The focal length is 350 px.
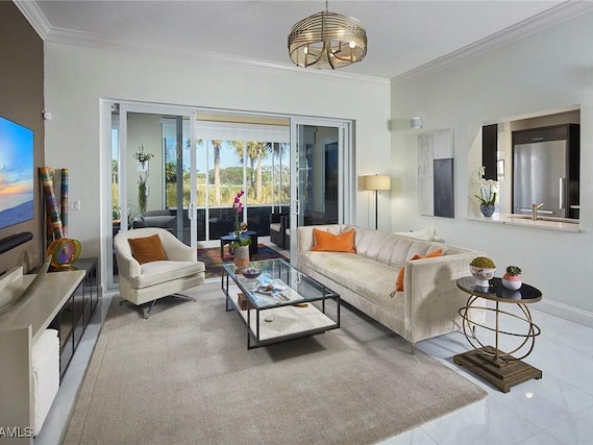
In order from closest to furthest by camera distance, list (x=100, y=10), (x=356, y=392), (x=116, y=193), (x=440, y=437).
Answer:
(x=440, y=437)
(x=356, y=392)
(x=100, y=10)
(x=116, y=193)

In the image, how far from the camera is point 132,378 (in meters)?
2.42

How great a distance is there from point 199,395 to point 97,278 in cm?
257

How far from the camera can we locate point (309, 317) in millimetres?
3089

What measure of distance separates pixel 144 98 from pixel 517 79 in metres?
4.29

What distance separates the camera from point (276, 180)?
26.8 ft

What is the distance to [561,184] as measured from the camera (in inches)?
169

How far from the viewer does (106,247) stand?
4.31m

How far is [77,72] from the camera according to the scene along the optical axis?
3.97 meters

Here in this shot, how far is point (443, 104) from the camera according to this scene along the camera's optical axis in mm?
4804

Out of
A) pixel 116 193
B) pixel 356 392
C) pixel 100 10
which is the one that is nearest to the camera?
pixel 356 392

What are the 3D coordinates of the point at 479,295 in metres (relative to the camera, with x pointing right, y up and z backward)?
(1.23, -0.49, -2.35)

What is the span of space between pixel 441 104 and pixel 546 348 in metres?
3.30

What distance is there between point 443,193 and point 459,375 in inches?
117

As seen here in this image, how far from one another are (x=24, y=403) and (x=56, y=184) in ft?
9.61

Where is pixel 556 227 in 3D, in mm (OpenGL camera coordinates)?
(2582, -51, -3500)

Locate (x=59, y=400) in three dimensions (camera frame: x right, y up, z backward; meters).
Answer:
(-1.48, -1.11, -2.18)

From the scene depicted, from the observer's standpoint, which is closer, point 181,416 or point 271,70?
point 181,416

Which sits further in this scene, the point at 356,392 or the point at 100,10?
the point at 100,10

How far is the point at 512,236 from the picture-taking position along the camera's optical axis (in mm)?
3964

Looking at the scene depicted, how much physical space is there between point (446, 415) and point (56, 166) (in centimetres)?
443

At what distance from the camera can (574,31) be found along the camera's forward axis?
3334 mm

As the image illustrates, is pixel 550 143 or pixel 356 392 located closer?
pixel 356 392
